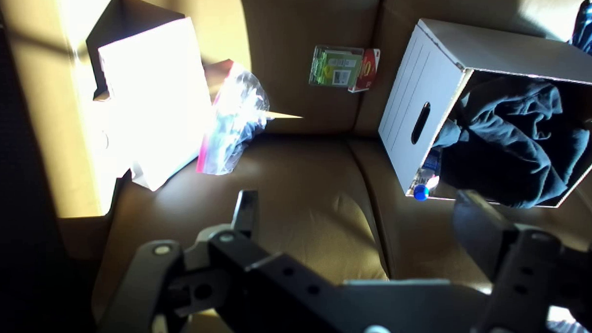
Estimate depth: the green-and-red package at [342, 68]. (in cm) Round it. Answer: 91
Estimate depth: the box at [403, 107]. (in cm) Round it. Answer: 93
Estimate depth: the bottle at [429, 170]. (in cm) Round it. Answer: 88
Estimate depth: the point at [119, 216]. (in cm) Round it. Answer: 75
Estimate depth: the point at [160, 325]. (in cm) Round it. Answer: 8
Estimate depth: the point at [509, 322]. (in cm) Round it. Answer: 7
